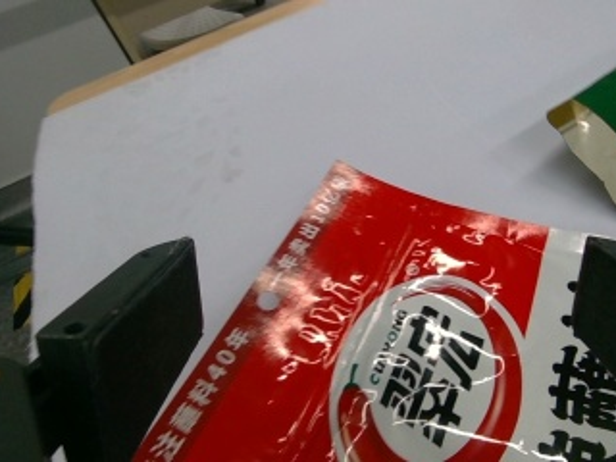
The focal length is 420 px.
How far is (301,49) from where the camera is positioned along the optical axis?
0.339 metres

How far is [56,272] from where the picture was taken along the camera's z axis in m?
0.232

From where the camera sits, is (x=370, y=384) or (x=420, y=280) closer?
(x=370, y=384)

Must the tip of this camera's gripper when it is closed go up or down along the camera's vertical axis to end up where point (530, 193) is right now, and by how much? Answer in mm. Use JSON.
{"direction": "up", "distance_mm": 25}

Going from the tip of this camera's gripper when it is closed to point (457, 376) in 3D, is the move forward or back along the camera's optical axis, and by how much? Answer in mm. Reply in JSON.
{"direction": "forward", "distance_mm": 28}

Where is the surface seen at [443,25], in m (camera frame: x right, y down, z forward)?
(0.104, -0.157, 0.311)

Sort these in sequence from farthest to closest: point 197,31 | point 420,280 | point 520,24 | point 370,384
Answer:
1. point 197,31
2. point 520,24
3. point 420,280
4. point 370,384

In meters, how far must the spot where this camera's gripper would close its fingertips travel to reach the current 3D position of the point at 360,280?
0.058

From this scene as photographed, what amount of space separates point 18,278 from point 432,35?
119.6 cm

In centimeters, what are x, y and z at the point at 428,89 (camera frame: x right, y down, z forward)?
(7.8, -9.1, 26.3)

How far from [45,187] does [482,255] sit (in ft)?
0.915

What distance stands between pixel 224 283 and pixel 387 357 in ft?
0.285

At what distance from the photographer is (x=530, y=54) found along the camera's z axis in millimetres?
262

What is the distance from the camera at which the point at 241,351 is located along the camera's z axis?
0.492 feet

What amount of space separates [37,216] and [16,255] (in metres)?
1.095

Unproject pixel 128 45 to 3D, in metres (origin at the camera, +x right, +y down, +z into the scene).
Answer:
(-0.530, -0.551, 1.277)

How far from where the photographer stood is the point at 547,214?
0.180 metres

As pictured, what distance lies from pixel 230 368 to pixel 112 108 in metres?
0.279

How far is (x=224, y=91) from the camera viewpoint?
32.2 cm

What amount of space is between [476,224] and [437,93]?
0.117 metres

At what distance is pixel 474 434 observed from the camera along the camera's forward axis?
0.418 ft

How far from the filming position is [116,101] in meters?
0.354

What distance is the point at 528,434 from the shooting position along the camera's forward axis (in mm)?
123

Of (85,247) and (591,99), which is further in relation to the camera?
(85,247)

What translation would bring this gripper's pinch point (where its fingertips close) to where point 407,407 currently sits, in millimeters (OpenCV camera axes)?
(15, 52, 26)

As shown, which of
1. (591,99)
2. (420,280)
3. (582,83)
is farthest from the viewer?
(582,83)

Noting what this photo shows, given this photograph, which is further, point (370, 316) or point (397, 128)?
point (397, 128)
